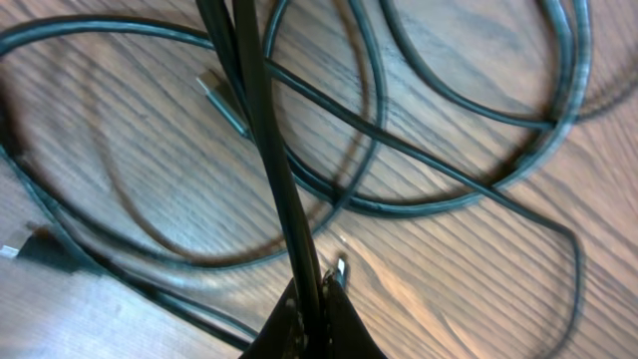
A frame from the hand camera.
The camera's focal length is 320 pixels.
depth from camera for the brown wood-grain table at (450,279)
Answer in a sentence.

The distance from the camera to the brown wood-grain table at (450,279) is 7.5 inches.

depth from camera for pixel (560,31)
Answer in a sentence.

The distance from the camera to pixel (560,31) is 5.6 inches.

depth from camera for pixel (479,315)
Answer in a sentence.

The distance from the camera to pixel (479,315) is 8.1 inches.

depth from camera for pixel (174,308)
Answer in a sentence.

The distance from the camera to pixel (174,308) is 6.9 inches.

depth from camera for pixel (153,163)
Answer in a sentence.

The distance from the camera to pixel (153,163) is 5.7 inches.

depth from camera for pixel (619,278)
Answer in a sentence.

The distance from the camera to pixel (619,278) is 8.2 inches.

